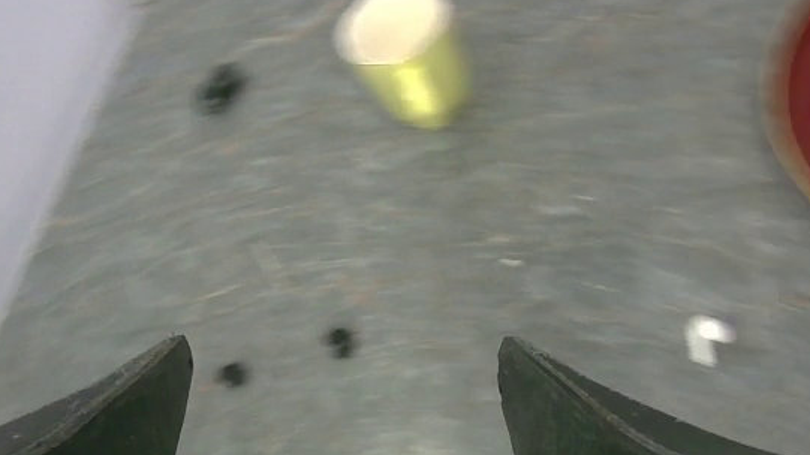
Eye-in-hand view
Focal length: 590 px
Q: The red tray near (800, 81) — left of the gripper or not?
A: Nope.
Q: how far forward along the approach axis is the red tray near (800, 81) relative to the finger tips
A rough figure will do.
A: Roughly 29 centimeters ahead of the tips.
